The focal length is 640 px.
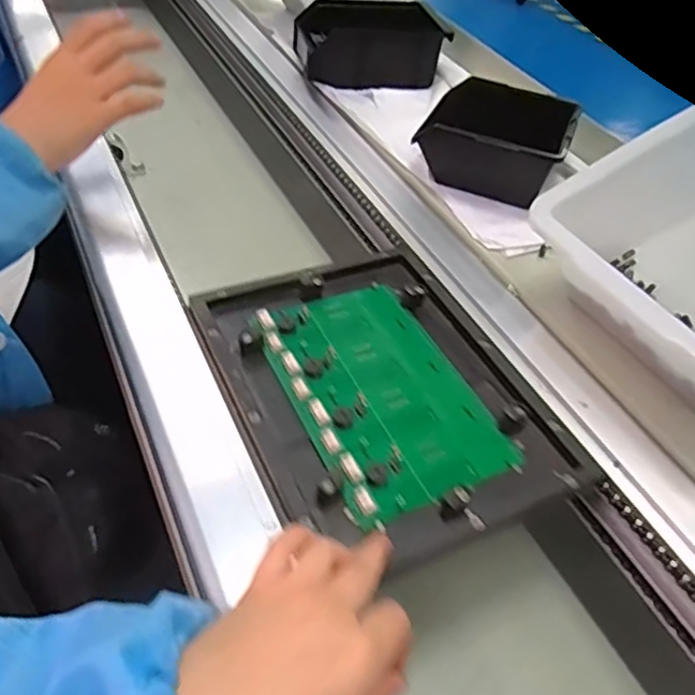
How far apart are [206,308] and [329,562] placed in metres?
0.226

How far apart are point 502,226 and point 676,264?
143 millimetres

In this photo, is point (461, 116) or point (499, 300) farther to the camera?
point (461, 116)

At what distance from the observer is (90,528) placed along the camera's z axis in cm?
54.7

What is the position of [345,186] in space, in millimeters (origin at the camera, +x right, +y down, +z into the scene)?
(-2, -161, 638)

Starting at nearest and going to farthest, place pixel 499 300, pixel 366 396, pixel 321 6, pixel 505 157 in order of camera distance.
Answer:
pixel 366 396 → pixel 499 300 → pixel 505 157 → pixel 321 6

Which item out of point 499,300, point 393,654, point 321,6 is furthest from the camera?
point 321,6

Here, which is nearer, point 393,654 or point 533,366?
point 393,654

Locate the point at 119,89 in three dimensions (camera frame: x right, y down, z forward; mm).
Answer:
(-186, -211, 522)

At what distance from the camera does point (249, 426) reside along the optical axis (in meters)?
0.399

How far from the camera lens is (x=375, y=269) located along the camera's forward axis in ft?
1.730

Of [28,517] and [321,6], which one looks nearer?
[28,517]

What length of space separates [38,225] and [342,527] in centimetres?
33.4

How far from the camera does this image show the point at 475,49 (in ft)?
2.580

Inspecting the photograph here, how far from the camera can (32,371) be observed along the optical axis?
69.2cm

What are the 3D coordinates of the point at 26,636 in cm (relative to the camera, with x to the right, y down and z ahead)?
(-14.2, 12.8, 28.3)

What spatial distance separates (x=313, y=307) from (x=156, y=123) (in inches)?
19.49

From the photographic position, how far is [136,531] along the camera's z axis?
580mm

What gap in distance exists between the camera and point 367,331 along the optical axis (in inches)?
18.78

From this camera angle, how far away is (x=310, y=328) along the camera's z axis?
47.1cm

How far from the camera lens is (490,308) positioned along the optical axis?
19.83 inches

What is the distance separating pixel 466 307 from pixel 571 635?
24.9cm

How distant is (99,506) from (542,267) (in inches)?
17.13
